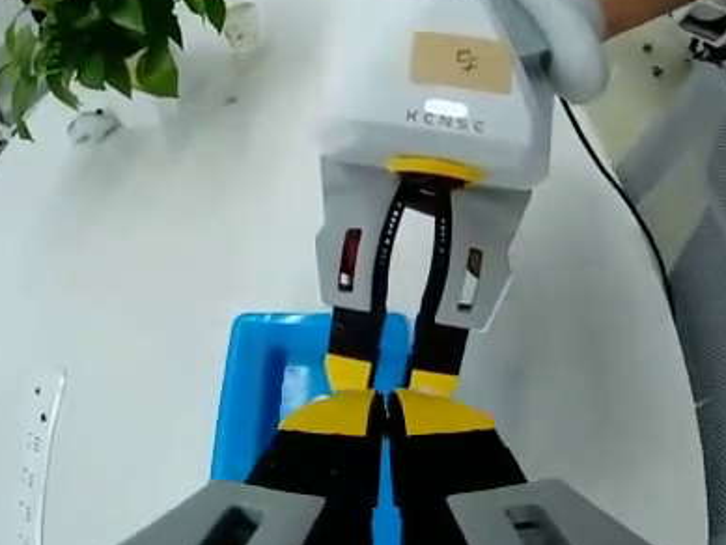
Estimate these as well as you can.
In three-dimensional space, how far apart are the spot at pixel column 215, row 129 and the spot at pixel column 577, row 49? I need it in inches.
Answer:
Best guess: 19 in.
Which sits in front relative to the camera, the spot at pixel column 404, row 426 or the spot at pixel column 616, row 135?
Answer:
That's the spot at pixel column 404, row 426.
Depth of the spot at pixel column 344, row 320 minus depth of the spot at pixel column 471, row 122? I need it in inches.
Answer:
The spot at pixel column 344, row 320 is farther by 3 in.
Depth-wise, which is further back, the spot at pixel column 215, row 129 or the spot at pixel column 577, row 49?
Answer:
The spot at pixel column 215, row 129 is the more distant one.
